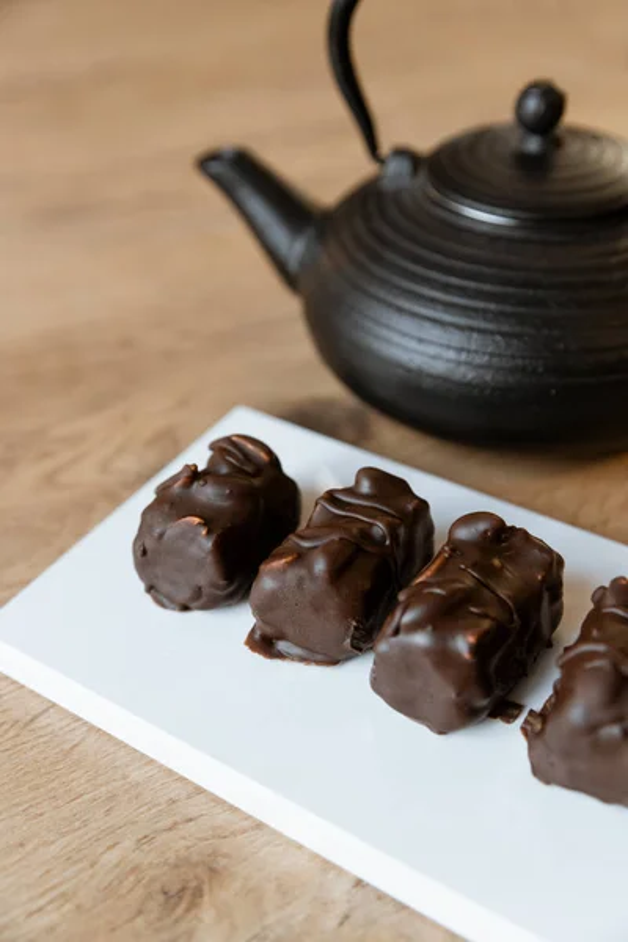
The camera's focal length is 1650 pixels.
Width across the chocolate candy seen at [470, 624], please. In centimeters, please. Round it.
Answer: I'd say 3 centimeters.
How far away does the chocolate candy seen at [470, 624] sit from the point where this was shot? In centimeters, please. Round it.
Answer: Maybe 39 centimeters.
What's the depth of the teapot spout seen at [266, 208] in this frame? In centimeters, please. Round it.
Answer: Around 54 centimeters.
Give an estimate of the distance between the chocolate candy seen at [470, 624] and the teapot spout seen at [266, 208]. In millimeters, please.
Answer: About 196 millimeters apart.
